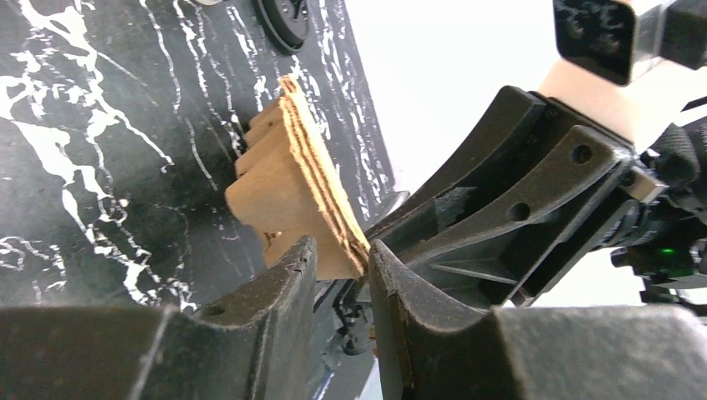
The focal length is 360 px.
What's the difference between how far the spot at (98,128) is and how far the spot at (653,31) is from the camera? (in centimetres) 5.9 centimeters
For this image, determine the depth of the spot at (82,297). (in centimetres) 17.2 centimeters
depth of the spot at (412,242)
(in centimetres) 18.5 centimeters
Is the spot at (694,223) less than 9 centimeters from the camera? Answer yes or no. no
What's the distance from my viewpoint to the spot at (366,111)? (in centimetres) 59.7 centimeters
From where this photo was taken, how far away is the spot at (628,255)? (in centimetres) 25.3 centimeters
How distant is the spot at (98,128) from the spot at (653,31)? (in centimetres) 25.8 centimeters
From the spot at (82,297), how far is the spot at (694,223)? (in centimetres) 35.1 centimeters
